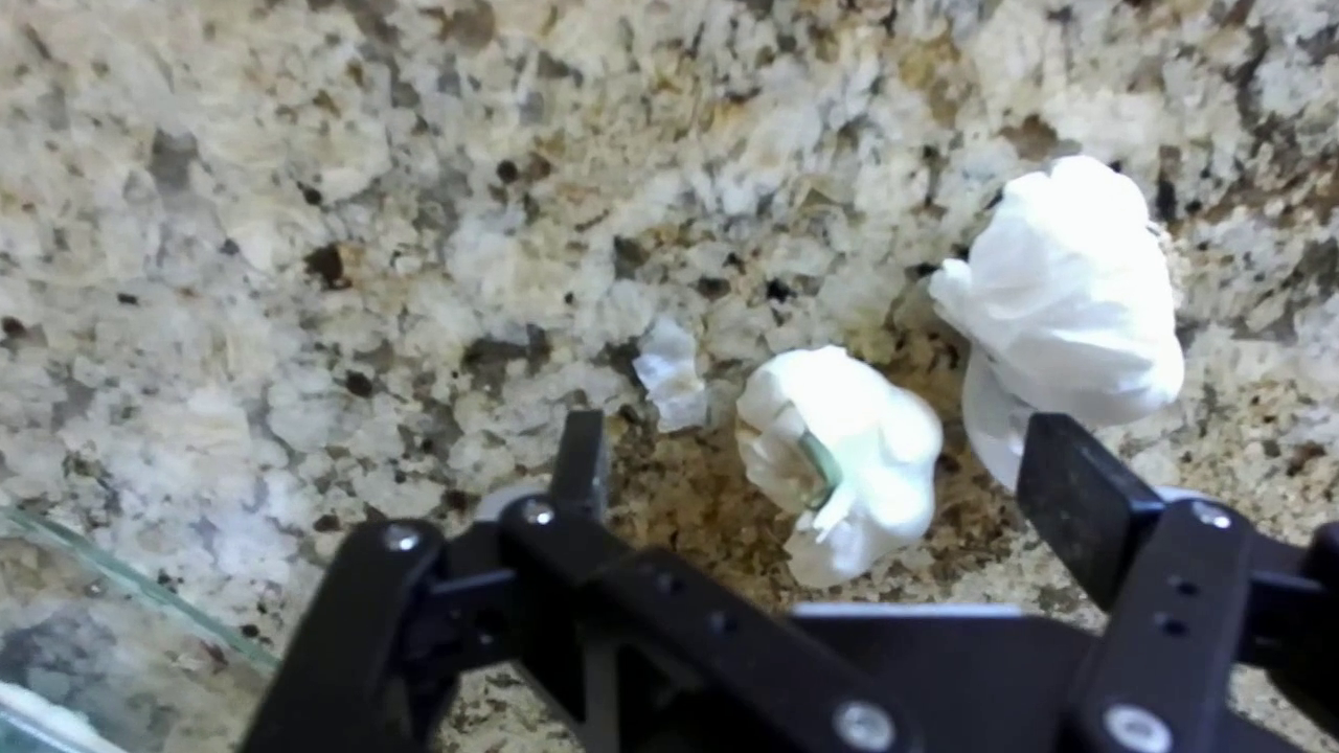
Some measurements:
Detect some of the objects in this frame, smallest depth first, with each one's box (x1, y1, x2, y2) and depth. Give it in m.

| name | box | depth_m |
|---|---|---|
| garlic skin piece | [929, 156, 1185, 490] | 0.141 |
| garlic skin piece | [735, 346, 943, 588] | 0.152 |
| garlic skin piece | [632, 316, 708, 433] | 0.183 |
| clear glass container | [0, 507, 276, 753] | 0.202 |

